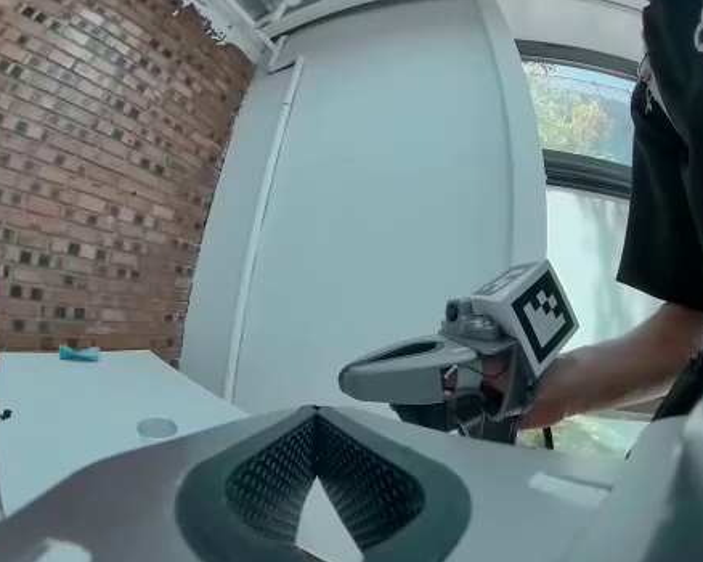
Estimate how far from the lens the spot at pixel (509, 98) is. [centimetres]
About 63.2 cm.
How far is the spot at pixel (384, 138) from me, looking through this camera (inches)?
The depth is 32.4 in.
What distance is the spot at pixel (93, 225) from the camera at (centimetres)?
About 60.3 cm from the camera.
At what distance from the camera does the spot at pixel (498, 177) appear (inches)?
Approximately 26.5 in.
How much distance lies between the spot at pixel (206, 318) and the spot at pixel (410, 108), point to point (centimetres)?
123.4 cm
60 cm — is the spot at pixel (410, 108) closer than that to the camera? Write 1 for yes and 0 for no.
0
